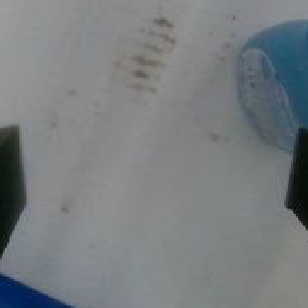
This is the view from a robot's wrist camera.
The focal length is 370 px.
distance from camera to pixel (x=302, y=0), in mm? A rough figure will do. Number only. 295
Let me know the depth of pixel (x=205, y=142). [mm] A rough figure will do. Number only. 315
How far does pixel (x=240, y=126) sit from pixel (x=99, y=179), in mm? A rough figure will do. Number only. 127
